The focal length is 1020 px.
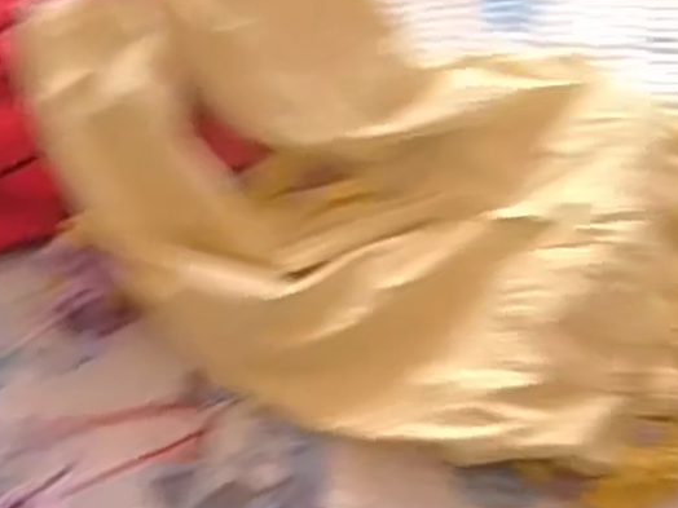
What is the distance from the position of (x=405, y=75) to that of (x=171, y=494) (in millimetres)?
457

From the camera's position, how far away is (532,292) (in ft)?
2.96

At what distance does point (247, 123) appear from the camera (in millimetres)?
967

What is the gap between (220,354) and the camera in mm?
916

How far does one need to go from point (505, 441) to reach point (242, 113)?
38.8 centimetres

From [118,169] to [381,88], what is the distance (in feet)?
0.88

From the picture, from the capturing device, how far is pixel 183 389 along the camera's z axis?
918 millimetres

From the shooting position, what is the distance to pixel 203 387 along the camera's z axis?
3.032 ft

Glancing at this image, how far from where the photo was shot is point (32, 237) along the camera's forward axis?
37.58 inches

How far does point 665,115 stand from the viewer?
1115 mm

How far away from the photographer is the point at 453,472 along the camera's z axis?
870mm

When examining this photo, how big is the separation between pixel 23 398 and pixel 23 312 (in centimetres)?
8.3

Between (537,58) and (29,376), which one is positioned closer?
(29,376)

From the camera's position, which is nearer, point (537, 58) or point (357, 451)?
point (357, 451)

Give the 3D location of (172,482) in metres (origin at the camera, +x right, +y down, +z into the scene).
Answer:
(-0.140, 0.193, 0.876)

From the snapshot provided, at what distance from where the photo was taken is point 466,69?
102.8 centimetres

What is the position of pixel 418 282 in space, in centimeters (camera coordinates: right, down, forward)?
(7.4, 2.6, 94.0)

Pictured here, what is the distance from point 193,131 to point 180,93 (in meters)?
0.04

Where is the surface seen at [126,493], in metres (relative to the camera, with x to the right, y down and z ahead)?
(-0.177, 0.198, 0.865)

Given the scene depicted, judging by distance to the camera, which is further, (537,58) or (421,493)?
(537,58)

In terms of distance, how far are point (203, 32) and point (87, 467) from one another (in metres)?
0.41
